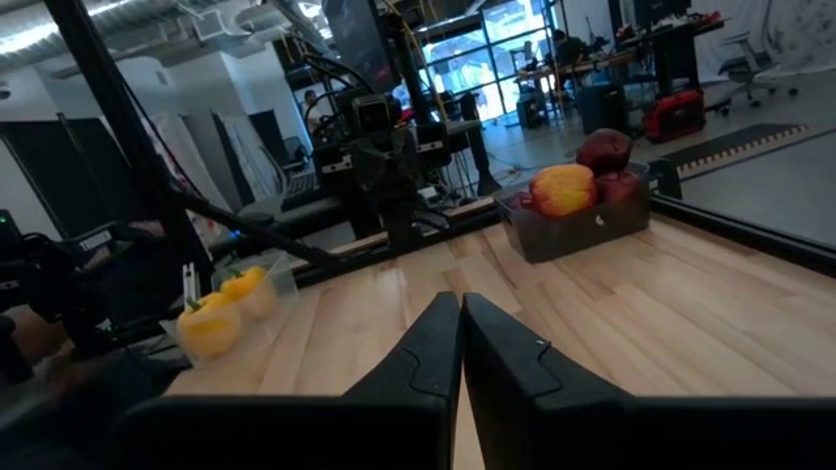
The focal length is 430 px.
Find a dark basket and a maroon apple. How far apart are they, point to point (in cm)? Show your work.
Dark basket: at (546, 239), depth ≈ 56.4 cm
Maroon apple: at (605, 150), depth ≈ 58.2 cm
Difference across the image ≈ 14.9 cm
Depth difference = 58.2 - 56.4 = 1.8 cm
Total distance = sqrt(difference across the image^2 + depth difference^2) = sqrt(14.9^2 + 1.8^2) = 15.0 cm
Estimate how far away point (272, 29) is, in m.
4.896
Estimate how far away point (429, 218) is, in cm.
80.3
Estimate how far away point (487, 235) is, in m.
0.736
